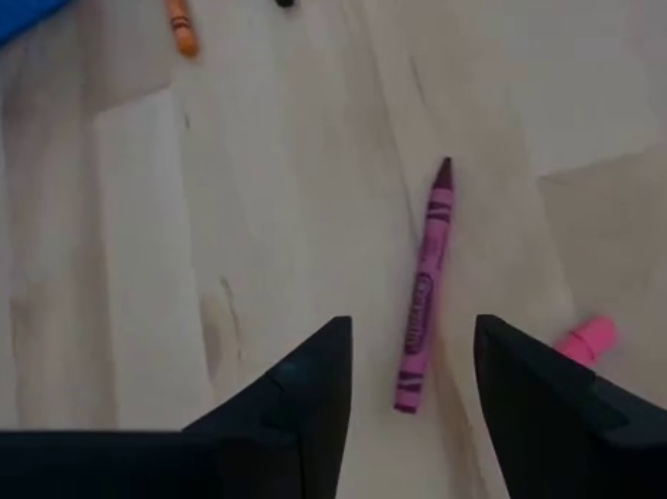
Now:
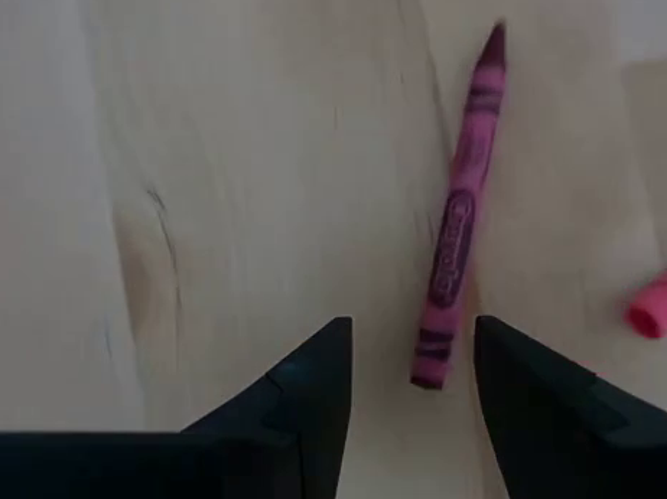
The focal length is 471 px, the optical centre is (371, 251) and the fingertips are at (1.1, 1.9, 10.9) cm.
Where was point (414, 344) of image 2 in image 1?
[395, 381]
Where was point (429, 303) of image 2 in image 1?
[404, 352]
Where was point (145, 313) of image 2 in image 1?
[217, 366]
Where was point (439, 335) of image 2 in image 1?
[413, 374]
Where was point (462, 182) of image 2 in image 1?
[423, 268]
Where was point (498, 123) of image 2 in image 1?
[450, 226]
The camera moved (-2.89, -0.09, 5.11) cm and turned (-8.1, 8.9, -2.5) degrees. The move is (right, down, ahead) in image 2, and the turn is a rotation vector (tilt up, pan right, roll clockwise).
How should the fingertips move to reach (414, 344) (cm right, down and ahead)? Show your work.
Same point in image 1: (395, 381)
Lens distortion: small
Without the rotation = (395, 381) rotated by (8.1, -8.9, 2.5) degrees = (318, 311)
Disparity in x = 318 - 414 = -96 px
Pixels from centre = 318 - 371 = -53 px
Depth = (focal length * move right - pixels from centre * move ahead) / disparity = (471 * (-2.89) - (-53) * 5.11) / (-96) = (-1361.19 - (-270.83)) / (-96) = -1090.36 / (-96) = 11.4 cm
Right of the camera = (x - centre x) * depth / focal length = (414 - 371) * 11.4 / 471 = 1.0 cm
Down from the camera = (y - centre y) * depth / focal length = (344 - 251) * 11.4 / 471 = 2.3 cm
From the fingertips = (right, down, depth) - fingertips = (1.0, 2.3, 11.4) - (1.1, 1.9, 10.9) = (-0.1, 0.4, 0.5) cm
Between the fingers? yes
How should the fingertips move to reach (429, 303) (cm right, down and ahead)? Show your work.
Same point in image 1: (404, 352)
Lens distortion: small
Without the rotation = (404, 352) rotated by (8.1, -8.9, 2.5) degrees = (328, 284)
Disparity in x = 328 - 429 = -101 px
Pixels from centre = 328 - 371 = -43 px
Depth = (focal length * move right - pixels from centre * move ahead) / disparity = (471 * (-2.89) - (-43) * 5.11) / (-101) = (-1361.19 - (-219.73)) / (-101) = -1141.46 / (-101) = 11.3 cm
Right of the camera = (x - centre x) * depth / focal length = (429 - 371) * 11.3 / 471 = 1.4 cm
Down from the camera = (y - centre y) * depth / focal length = (303 - 251) * 11.3 / 471 = 1.2 cm
From the fingertips = (right, down, depth) - fingertips = (1.4, 1.2, 11.3) - (1.1, 1.9, 10.9) = (0.3, -0.7, 0.4) cm
Between the fingers? maybe
